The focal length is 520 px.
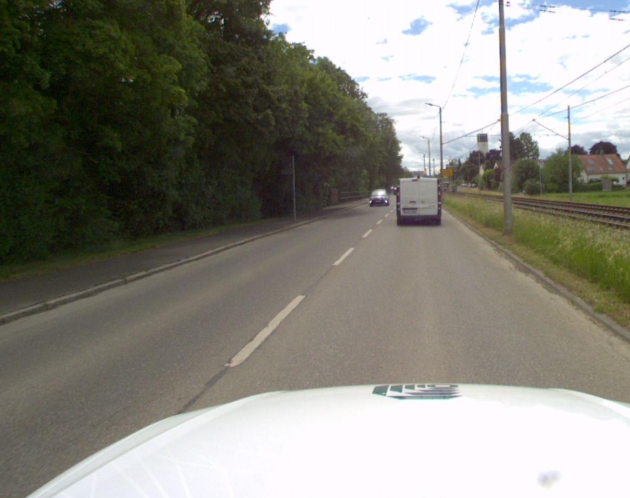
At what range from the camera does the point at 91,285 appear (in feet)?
33.0

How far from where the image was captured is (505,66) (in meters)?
13.2

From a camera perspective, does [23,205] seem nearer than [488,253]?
No

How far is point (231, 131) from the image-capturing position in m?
27.4

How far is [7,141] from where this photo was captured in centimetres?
1249

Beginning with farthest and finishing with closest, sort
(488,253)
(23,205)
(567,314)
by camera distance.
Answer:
(23,205) > (488,253) > (567,314)

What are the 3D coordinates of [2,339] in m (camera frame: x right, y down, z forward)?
(-3.46, 0.97, 6.88)

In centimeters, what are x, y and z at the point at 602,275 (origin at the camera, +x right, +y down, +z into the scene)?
(414, 41, 702)

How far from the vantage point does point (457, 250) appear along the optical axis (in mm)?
12726

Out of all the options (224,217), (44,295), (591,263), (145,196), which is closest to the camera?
(591,263)

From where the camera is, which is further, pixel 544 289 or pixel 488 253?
pixel 488 253

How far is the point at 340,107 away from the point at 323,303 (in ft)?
92.2

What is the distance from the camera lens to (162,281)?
1044 cm

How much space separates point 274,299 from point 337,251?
18.5 ft

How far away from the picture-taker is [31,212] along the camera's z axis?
1430cm

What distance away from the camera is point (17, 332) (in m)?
7.16

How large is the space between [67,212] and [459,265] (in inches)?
453

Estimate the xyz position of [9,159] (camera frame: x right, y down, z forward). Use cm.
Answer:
(-660, -204, 1287)

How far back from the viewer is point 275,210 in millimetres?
35460

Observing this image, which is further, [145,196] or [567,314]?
[145,196]

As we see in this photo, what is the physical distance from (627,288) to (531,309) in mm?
1305

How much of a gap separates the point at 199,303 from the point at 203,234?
11.9 metres

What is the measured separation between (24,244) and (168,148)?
4705 mm
